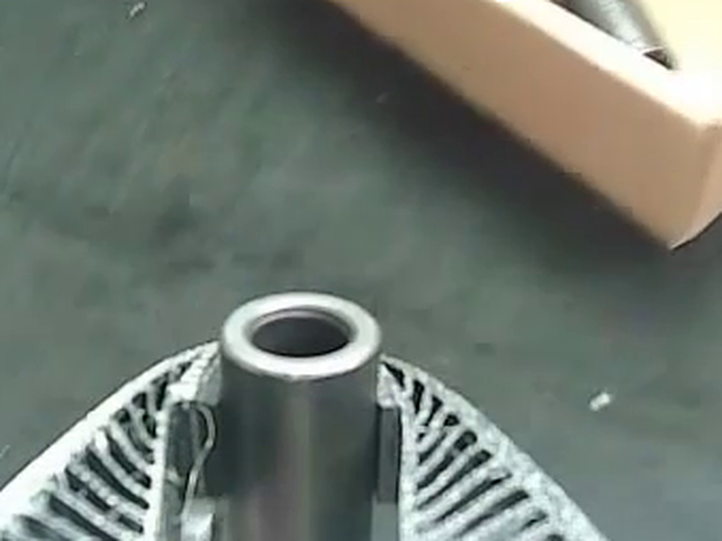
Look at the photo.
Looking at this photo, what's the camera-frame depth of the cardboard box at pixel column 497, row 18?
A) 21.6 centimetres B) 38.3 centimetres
A)
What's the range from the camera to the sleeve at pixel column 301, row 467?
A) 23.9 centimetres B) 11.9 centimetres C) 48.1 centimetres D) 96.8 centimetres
B)
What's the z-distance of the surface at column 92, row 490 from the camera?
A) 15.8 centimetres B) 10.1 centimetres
B)
